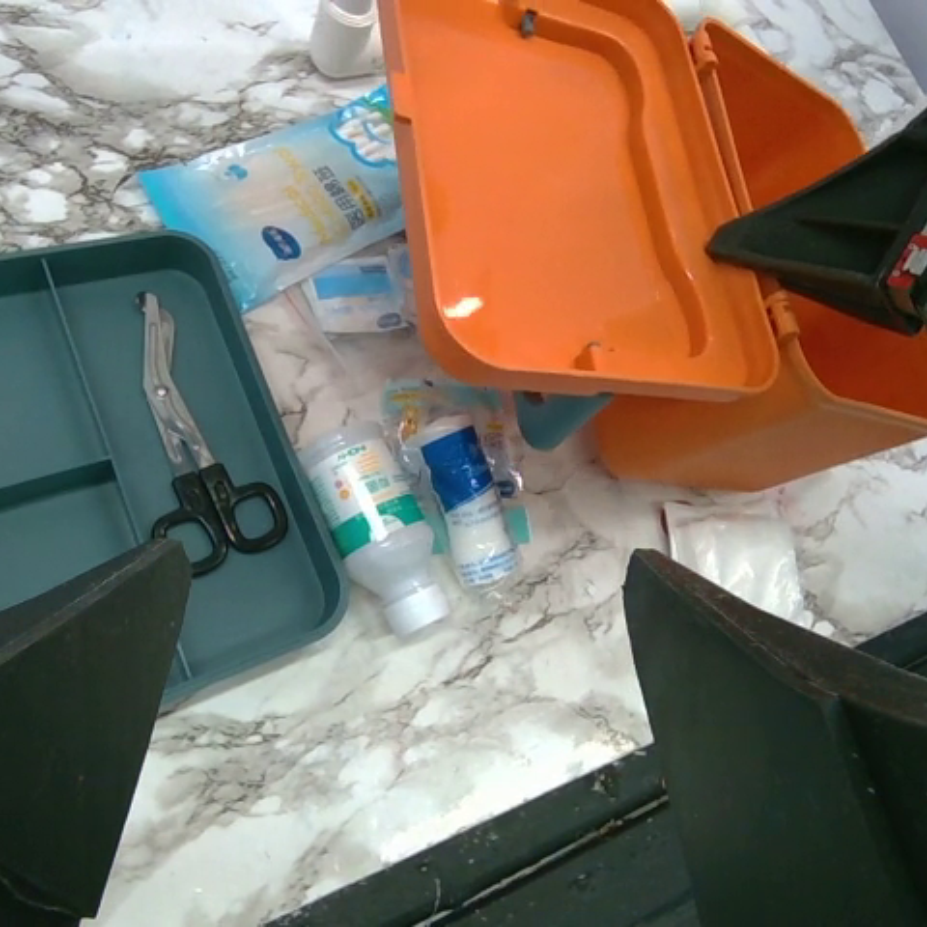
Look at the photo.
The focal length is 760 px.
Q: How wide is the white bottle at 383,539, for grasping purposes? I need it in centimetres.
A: 4.1
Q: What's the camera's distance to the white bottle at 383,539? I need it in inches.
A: 13.5
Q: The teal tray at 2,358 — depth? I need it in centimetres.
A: 35.1
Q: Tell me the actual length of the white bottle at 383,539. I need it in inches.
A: 3.9
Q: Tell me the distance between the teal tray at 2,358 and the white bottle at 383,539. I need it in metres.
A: 0.198
